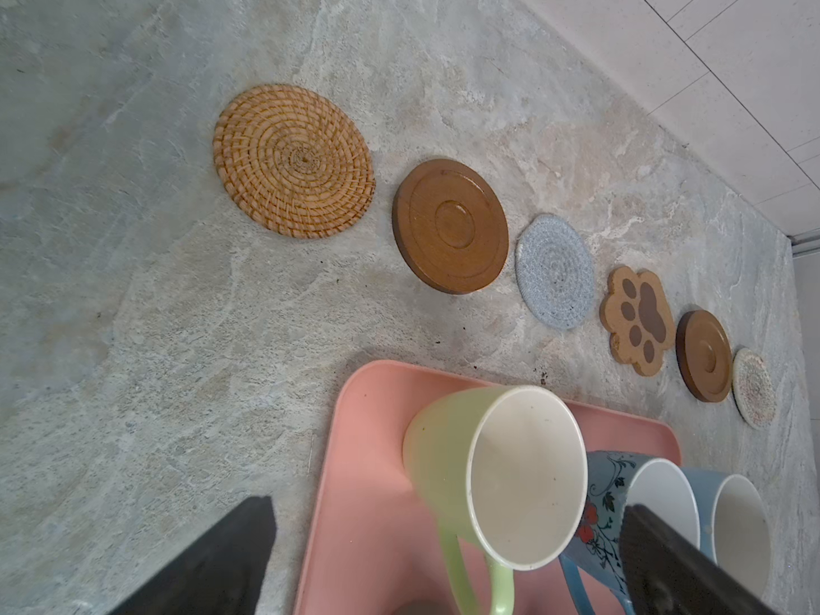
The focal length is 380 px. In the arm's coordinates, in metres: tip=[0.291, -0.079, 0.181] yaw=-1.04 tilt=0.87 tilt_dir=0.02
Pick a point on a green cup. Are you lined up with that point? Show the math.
Green cup: at (493, 450)
Where the gripper would land if it went straight down: (306, 450)
Gap right in the picture ≈ 0.115 m
Gap up in the picture ≈ -0.003 m
Picture right, in the arm's axes = (cos(yaw), sin(yaw)) = (cos(-1.04), sin(-1.04)) = (0.506, -0.862)
Picture up, in the arm's axes = (-sin(yaw), cos(yaw)) = (0.862, 0.506)
Move = gap right * picture right + gap up * picture up = 0.115 * (0.506, -0.862) + (-0.003) * (0.862, 0.506) = (0.056, -0.101) m
Target = tip + move = (0.291, -0.079) + (0.056, -0.101) = (0.347, -0.180) m
Length of the move = sqrt(0.056^2 + (-0.101)^2) = 0.115 m
Lined up (within 0.02 m)? 0.115 >= 0.02, so no
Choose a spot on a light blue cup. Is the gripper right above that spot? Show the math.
Light blue cup: at (629, 478)
Where the gripper would land if it went straight down: (306, 450)
Gap right in the picture ≈ 0.175 m
Gap up in the picture ≈ -0.017 m
Picture right, in the arm's axes = (cos(yaw), sin(yaw)) = (cos(-1.04), sin(-1.04)) = (0.506, -0.862)
Picture up, in the arm's axes = (-sin(yaw), cos(yaw)) = (0.862, 0.506)
Move = gap right * picture right + gap up * picture up = 0.175 * (0.506, -0.862) + (-0.017) * (0.862, 0.506) = (0.074, -0.159) m
Target = tip + move = (0.291, -0.079) + (0.074, -0.159) = (0.365, -0.238) m
Length of the move = sqrt(0.074^2 + (-0.159)^2) = 0.175 m
Lined up (within 0.02 m)? 0.175 >= 0.02, so no
